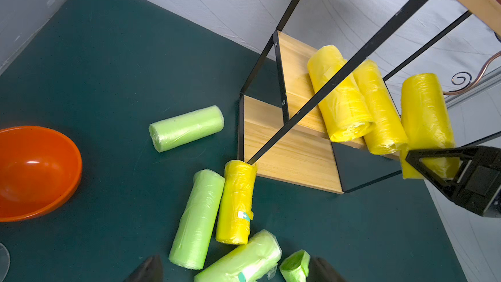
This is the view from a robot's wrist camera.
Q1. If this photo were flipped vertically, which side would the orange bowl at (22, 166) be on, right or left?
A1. Left

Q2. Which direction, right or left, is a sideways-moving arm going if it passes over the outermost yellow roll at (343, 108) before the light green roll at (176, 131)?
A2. Left

